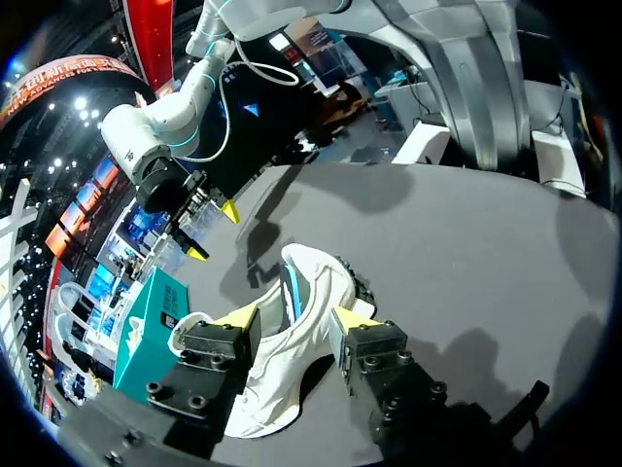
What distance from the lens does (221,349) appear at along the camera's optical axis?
7.0cm

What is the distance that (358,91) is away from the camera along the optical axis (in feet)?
10.985

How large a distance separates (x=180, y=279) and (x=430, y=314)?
0.905 m

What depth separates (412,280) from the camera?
0.734ft

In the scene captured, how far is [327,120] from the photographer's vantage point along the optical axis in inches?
131.59

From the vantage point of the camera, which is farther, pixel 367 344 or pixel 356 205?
pixel 356 205

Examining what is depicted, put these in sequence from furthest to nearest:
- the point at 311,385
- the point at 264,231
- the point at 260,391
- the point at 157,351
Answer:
the point at 264,231 > the point at 157,351 > the point at 311,385 > the point at 260,391

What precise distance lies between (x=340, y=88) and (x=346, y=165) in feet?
13.903

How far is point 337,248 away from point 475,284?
225mm

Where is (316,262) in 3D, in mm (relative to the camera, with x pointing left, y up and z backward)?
(-12, -28, -198)

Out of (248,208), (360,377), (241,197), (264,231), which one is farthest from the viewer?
(241,197)

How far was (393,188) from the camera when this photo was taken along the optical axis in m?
0.349

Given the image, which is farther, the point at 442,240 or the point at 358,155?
the point at 358,155

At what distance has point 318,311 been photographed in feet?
0.590

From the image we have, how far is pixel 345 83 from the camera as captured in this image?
3.369 meters

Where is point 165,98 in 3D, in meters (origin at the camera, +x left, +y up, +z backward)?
(0.308, 0.299, -0.308)

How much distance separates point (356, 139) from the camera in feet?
8.078

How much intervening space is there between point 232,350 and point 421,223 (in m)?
0.286

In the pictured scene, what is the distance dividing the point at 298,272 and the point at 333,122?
360.9cm

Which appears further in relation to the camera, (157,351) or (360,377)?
(157,351)

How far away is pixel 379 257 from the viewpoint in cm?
27.8

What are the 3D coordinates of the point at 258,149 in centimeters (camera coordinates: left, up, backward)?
(54.4, 98.9, -226.9)

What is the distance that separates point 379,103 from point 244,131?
1607 millimetres
